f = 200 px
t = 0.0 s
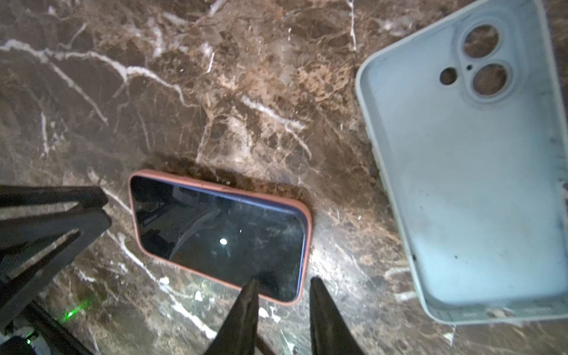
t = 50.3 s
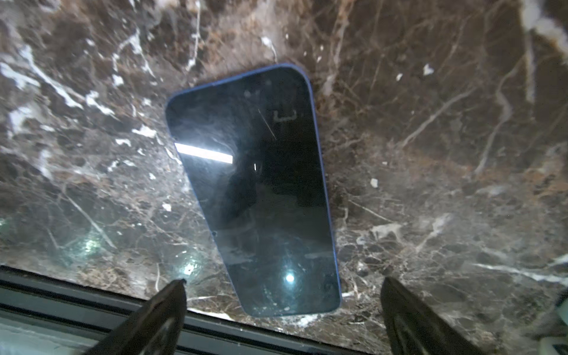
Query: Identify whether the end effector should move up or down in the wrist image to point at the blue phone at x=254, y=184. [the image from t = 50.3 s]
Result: Up
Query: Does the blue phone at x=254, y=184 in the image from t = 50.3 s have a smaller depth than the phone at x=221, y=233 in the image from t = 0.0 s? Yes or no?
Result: Yes
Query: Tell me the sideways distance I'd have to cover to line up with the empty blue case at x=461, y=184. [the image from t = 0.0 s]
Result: Right by 97 millimeters
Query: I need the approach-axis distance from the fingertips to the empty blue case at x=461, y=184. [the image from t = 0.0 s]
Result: 32 millimeters
